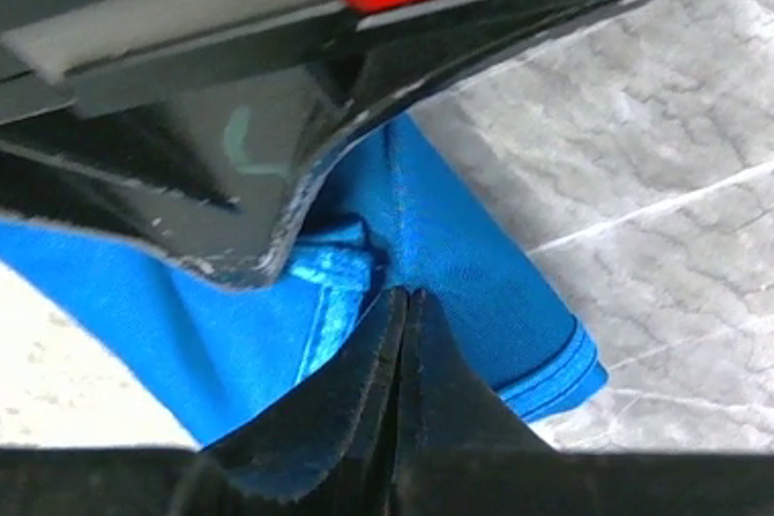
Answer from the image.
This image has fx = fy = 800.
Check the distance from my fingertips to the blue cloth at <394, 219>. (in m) 0.018 m
